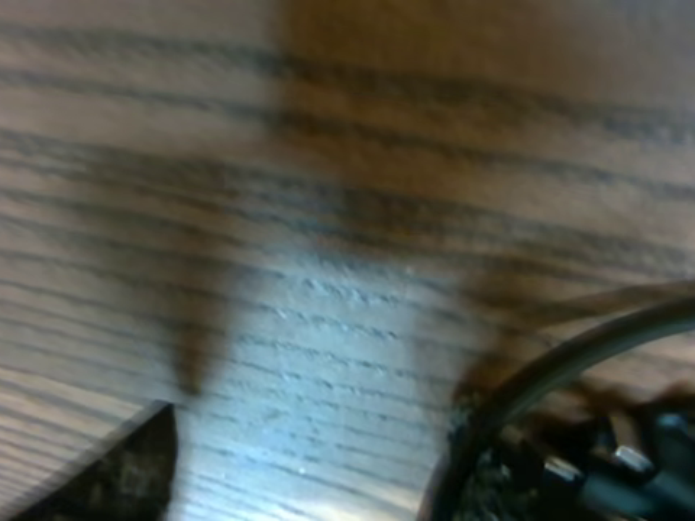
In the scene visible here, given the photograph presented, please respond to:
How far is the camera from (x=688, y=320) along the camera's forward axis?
0.255 ft

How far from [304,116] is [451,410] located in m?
0.063

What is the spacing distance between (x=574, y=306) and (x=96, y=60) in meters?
0.083

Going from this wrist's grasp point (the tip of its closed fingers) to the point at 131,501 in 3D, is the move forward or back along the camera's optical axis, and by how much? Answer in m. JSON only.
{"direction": "back", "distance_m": 0.027}

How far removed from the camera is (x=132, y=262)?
0.081 metres

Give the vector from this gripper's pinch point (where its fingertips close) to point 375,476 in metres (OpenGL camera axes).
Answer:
(0.013, -0.015, -0.011)

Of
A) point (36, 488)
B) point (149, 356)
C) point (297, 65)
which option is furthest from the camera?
point (36, 488)

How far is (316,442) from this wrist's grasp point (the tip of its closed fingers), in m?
0.008

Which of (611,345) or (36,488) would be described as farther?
(36,488)

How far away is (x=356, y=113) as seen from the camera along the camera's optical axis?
0.218 feet

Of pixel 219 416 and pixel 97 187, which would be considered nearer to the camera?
pixel 97 187

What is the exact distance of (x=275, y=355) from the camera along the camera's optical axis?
90 millimetres

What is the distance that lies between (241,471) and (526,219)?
0.084 metres

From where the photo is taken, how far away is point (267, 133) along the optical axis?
69mm

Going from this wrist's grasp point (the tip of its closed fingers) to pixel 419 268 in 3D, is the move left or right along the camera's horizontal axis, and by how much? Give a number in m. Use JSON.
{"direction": "right", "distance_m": 0.019}

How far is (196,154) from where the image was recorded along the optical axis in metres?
0.071

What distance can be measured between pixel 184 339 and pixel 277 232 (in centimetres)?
3.1

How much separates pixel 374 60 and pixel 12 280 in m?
0.077

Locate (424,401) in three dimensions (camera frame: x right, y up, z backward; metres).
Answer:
(0.015, -0.028, -0.093)

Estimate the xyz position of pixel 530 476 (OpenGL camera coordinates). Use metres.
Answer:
(0.026, -0.031, -0.068)

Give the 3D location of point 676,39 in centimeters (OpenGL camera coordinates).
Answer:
(4.1, 2.7, -6.0)

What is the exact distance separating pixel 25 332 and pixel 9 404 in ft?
0.082

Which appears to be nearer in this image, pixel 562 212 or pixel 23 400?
pixel 562 212

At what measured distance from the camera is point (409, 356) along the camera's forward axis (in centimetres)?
8.8

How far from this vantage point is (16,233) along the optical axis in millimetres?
80

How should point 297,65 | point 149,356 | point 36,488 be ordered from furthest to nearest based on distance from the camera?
point 36,488, point 149,356, point 297,65

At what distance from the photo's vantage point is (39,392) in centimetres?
10.0
